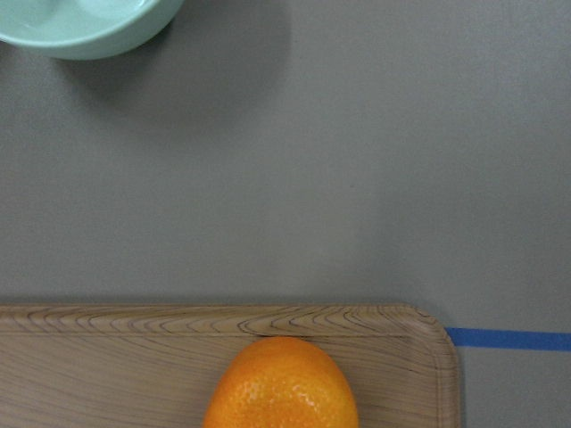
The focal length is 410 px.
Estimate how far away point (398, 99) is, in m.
0.243
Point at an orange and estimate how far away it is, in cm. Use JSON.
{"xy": [281, 384], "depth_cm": 17.9}
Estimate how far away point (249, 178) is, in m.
0.241
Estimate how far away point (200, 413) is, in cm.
21.8
